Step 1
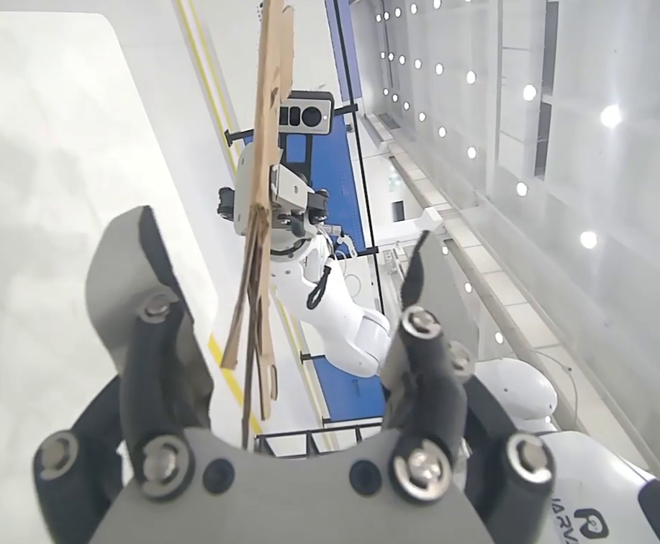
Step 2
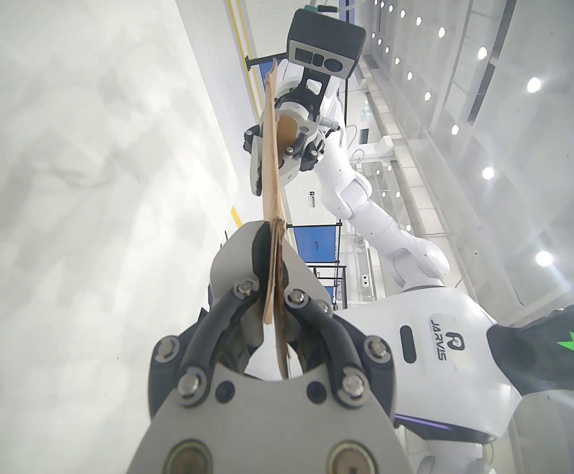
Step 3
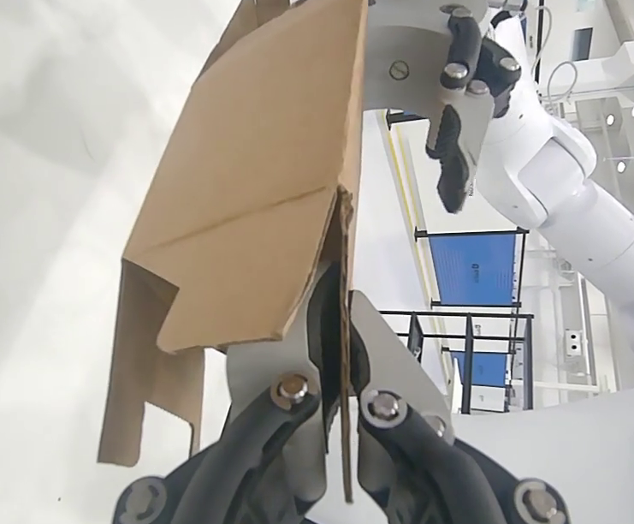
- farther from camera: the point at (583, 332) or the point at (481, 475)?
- The point at (583, 332).
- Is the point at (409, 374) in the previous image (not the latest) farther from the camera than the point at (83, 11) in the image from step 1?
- No.
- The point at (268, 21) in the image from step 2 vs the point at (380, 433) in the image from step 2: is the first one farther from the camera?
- Yes.
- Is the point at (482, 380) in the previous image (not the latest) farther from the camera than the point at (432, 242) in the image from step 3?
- No.
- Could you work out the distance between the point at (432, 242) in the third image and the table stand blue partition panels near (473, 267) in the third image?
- ~0.48 meters.
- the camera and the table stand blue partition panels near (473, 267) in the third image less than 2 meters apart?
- No.
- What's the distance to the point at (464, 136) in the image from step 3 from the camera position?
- ~0.14 meters.
